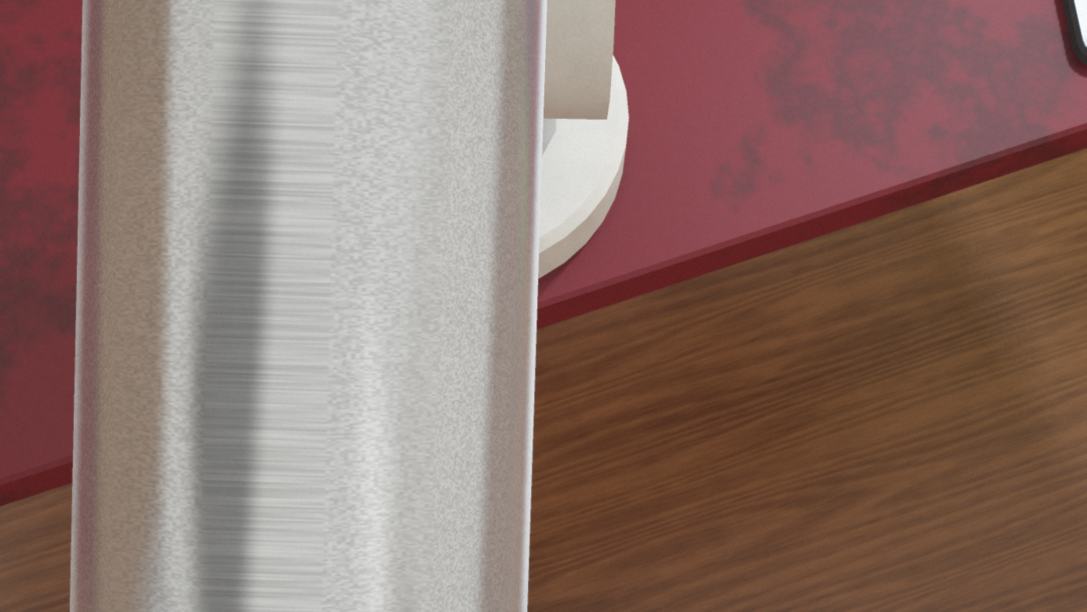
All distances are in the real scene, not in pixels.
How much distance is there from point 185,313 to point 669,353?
3.981 ft

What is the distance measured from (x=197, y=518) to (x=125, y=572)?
0.056ft

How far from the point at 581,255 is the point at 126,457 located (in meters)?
0.348

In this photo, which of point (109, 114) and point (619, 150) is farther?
point (619, 150)

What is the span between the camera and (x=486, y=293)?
0.211 metres

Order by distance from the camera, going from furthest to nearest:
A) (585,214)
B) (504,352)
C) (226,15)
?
(585,214) > (504,352) > (226,15)

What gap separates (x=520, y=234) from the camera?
219 millimetres

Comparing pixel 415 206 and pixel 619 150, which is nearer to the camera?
pixel 415 206

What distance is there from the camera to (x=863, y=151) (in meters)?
0.553

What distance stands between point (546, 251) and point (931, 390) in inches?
38.08

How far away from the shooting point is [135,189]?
0.657 feet

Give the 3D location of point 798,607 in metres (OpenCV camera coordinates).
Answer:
(0.253, 0.299, 1.307)

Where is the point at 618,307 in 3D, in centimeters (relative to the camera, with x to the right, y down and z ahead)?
(8.0, 0.2, 141.1)

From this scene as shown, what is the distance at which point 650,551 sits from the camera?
1.326 metres

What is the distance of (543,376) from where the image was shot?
138.7 centimetres

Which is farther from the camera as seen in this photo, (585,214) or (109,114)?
(585,214)

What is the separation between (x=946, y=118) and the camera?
558 millimetres

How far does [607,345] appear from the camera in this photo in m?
1.398

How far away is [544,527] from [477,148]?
45.43 inches

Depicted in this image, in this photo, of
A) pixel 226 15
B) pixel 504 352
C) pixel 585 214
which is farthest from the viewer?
pixel 585 214

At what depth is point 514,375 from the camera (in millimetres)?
219

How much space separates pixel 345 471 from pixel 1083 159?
143.0cm

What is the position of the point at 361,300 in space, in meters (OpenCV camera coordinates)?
(-0.027, -0.001, 0.197)
